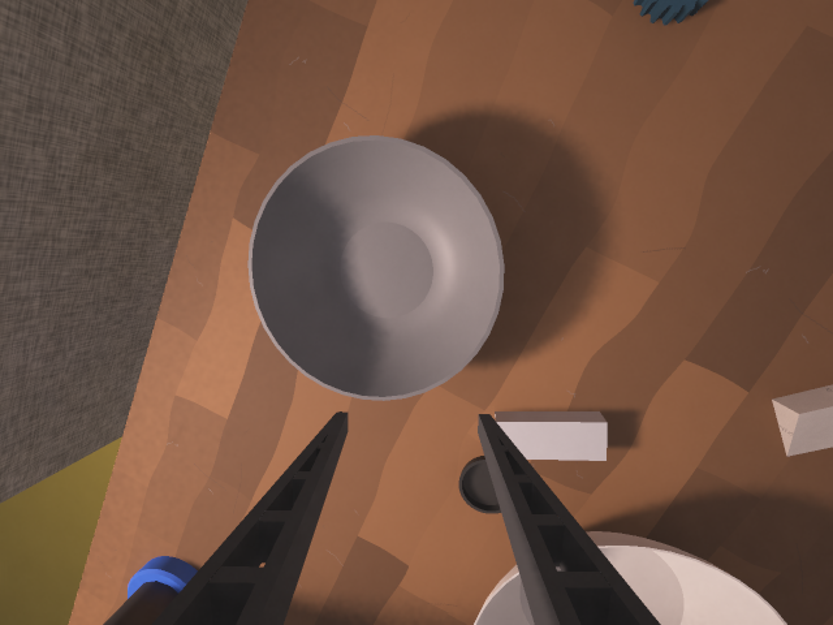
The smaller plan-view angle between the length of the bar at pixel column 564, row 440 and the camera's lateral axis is 4°.
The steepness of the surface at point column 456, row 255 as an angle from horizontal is 38°.
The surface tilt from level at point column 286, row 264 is 50°.
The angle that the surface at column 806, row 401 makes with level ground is 90°.
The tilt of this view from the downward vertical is 14°.
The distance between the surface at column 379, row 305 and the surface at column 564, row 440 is 0.188 m.
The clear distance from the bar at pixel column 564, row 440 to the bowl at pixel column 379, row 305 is 0.068 m.
